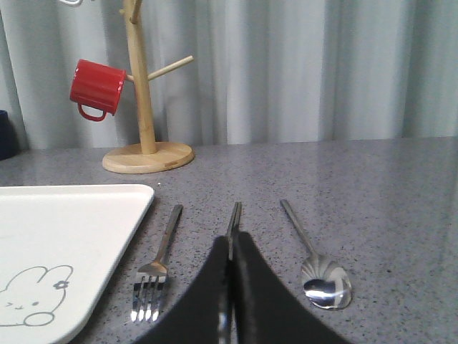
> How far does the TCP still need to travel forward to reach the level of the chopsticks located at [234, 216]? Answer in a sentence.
Ignoring sideways offset, the chopsticks located at [234, 216] are ahead of the fingertips along the gripper's pointing direction by 9.7 in.
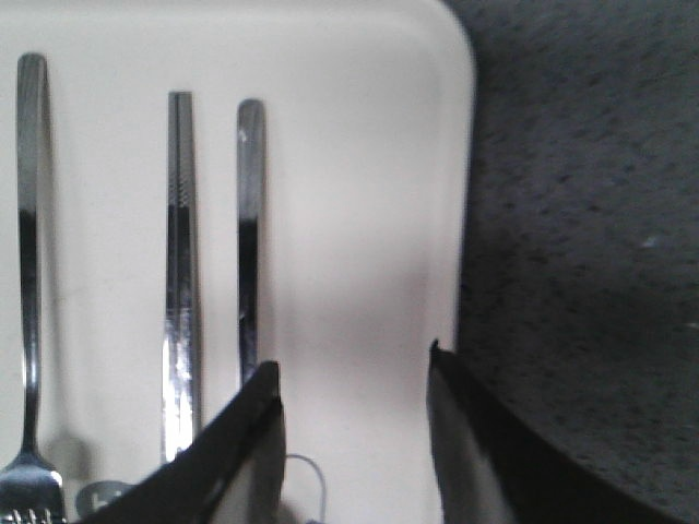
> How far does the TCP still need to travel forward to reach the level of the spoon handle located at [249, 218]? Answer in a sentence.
Ignoring sideways offset, the spoon handle located at [249, 218] is ahead of the fingertips along the gripper's pointing direction by 3.2 in.
